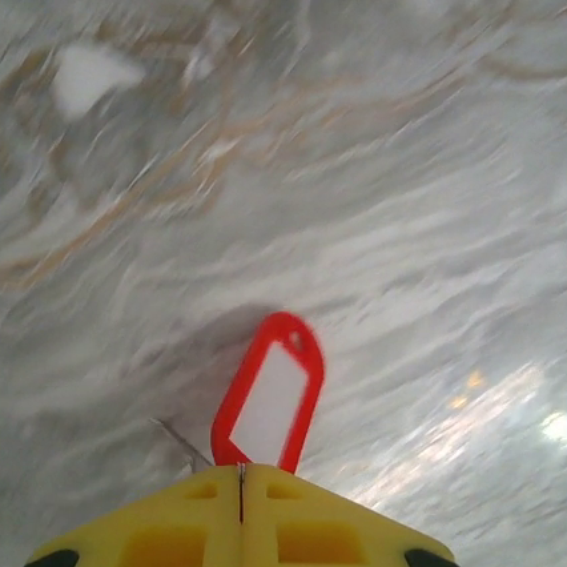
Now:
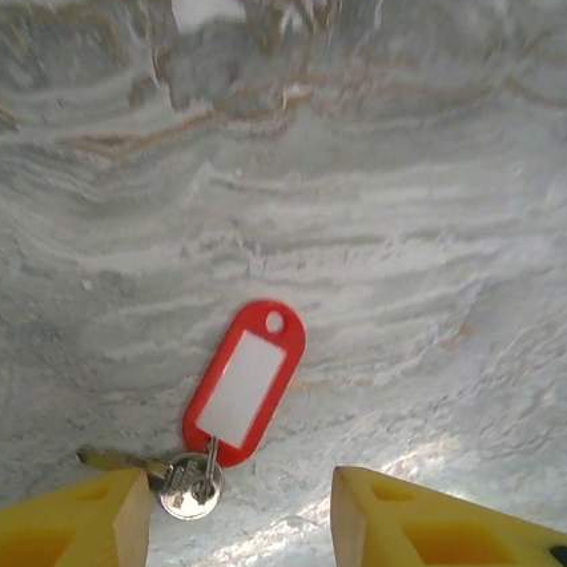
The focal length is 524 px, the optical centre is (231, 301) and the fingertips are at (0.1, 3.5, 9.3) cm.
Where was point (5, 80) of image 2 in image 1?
out of view
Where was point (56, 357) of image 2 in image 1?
[12, 513]
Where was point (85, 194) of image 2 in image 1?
[4, 333]
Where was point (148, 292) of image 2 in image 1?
[96, 424]
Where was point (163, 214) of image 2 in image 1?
[93, 334]
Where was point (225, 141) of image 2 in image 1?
[147, 232]
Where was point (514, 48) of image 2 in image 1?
[486, 18]
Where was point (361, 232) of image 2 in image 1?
[327, 297]
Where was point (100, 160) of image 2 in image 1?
[12, 291]
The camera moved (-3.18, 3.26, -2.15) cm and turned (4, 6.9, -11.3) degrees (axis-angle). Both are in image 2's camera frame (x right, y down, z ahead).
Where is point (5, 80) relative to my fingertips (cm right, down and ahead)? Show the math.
Same point in image 1: out of view, so can't triangulate
Estimated depth ≈ 13.7 cm
Right of the camera = (x - centre x) × depth / focal length = (5 - 231) × 13.7 / 524 = -5.9 cm
Down from the camera = (y - centre y) × depth / focal length = (80 - 301) × 13.7 / 524 = -5.8 cm
Offset = (right, down, depth) - fingertips = (-5.9, -5.8, 13.7) - (0.1, 3.5, 9.3) = (-6.0, -9.3, 4.4) cm
Between the fingers? no
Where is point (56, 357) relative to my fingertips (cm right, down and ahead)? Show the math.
Same point in image 1: (12, 513)
Lens distortion: small
Corrected for the turn = (12, 513) rotated by (-4, -6.9, 11.3) degrees = (-120, 514)
Parallax in x = -120 - 56 = -176 px
Pixels from centre = -120 - 231 = -351 px
Depth = (focal length × move right - pixels from centre × move ahead) / parallax = (524 × (-3.18) - (-351) × (-2.15)) / (-176) = (-1666.32 - 754.65) / (-176) = -2420.97 / (-176) = 13.8 cm
Right of the camera = (x - centre x) × depth / focal length = (56 - 231) × 13.8 / 524 = -4.6 cm
Down from the camera = (y - centre y) × depth / focal length = (357 - 301) × 13.8 / 524 = 1.5 cm
Offset = (right, down, depth) - fingertips = (-4.6, 1.5, 13.8) - (0.1, 3.5, 9.3) = (-4.7, -2.0, 4.5) cm
Between the fingers? no
